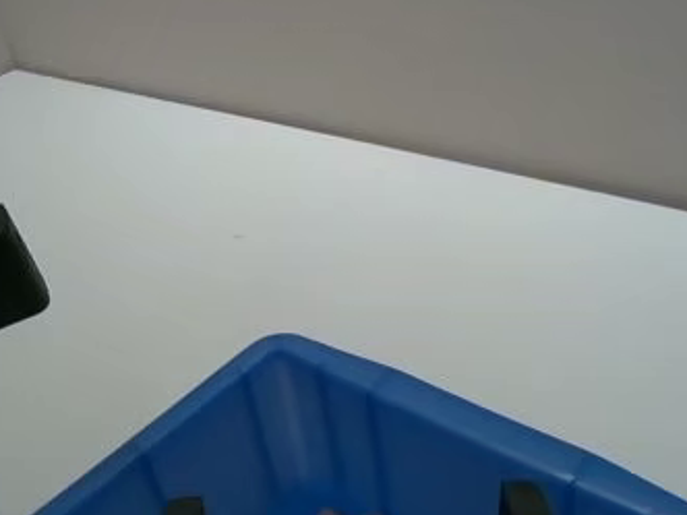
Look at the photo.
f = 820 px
**Question:** How far off is pixel (x=605, y=249) from whoever took this picture? Reply in plain English.
**Answer:** The distance between the lens and pixel (x=605, y=249) is 447 mm.

**Question:** Pixel (x=63, y=445) and pixel (x=205, y=402): which is further from the camera? Reply in plain English.
**Answer:** Between pixel (x=63, y=445) and pixel (x=205, y=402), the more distant from the lens is pixel (x=63, y=445).

**Question:** Let me know the depth of pixel (x=296, y=292). Reply in plain English.
**Answer:** From the lens, pixel (x=296, y=292) is about 450 mm away.

**Question:** Find the distance between pixel (x=21, y=478) and the camera. Reply in plain English.
**Answer:** The distance from the camera to pixel (x=21, y=478) is 359 mm.

**Question:** Tell me the depth offset from pixel (x=499, y=449) to pixel (x=541, y=329). Reply in plain English.
**Answer:** Relative to pixel (x=499, y=449), pixel (x=541, y=329) is further back by 153 mm.

**Question:** how far is it pixel (x=605, y=249) to pixel (x=205, y=402)
Reply in plain English.
**Answer:** The distance of pixel (x=605, y=249) from pixel (x=205, y=402) is about 260 mm.

